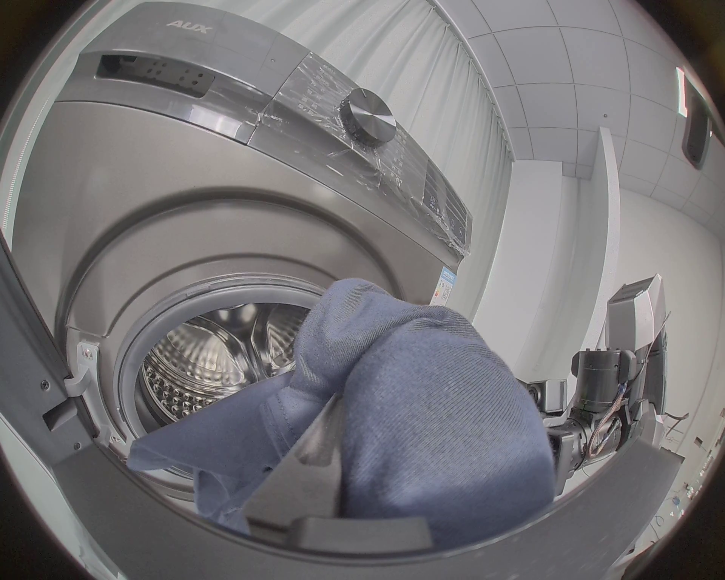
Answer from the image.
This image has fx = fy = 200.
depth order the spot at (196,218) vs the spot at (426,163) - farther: the spot at (426,163)
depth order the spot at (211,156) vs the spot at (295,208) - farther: the spot at (295,208)
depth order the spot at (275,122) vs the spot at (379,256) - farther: the spot at (379,256)
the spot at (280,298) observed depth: 6.4 inches
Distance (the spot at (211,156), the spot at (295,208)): 2.9 inches
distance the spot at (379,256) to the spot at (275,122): 6.3 inches
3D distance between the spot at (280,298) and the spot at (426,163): 9.1 inches
